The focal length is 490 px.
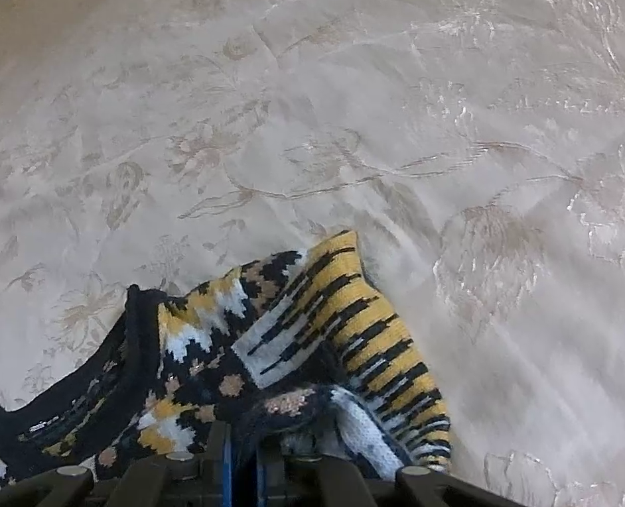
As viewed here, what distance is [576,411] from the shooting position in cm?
15.5

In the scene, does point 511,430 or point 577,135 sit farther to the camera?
point 577,135

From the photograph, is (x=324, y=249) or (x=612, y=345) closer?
(x=612, y=345)

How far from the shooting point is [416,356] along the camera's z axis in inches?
7.60

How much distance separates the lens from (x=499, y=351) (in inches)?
7.18

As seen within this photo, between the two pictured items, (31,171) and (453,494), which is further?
(31,171)

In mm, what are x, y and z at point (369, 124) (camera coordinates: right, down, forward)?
(32, -69, 260)

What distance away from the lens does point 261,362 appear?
223 mm

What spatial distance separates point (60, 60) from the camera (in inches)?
26.83

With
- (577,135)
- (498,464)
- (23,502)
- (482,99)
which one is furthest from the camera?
(482,99)

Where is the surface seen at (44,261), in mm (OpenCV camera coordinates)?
(-227, 1, 381)

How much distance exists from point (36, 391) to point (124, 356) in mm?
100

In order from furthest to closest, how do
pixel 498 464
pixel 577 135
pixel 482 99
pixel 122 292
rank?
1. pixel 122 292
2. pixel 482 99
3. pixel 577 135
4. pixel 498 464

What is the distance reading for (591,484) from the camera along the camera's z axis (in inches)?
5.38

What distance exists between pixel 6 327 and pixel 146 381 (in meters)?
0.205

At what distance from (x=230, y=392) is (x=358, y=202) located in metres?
0.110

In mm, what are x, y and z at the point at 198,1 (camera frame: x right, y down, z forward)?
(-114, -282, 487)

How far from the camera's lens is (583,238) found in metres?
0.181

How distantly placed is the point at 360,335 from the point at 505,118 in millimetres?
126

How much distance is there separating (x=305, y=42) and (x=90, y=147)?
236mm

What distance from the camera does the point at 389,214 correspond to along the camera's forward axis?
0.229 meters

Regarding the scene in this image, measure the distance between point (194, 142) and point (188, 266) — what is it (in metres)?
0.105

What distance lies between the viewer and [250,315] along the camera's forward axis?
23.8 centimetres
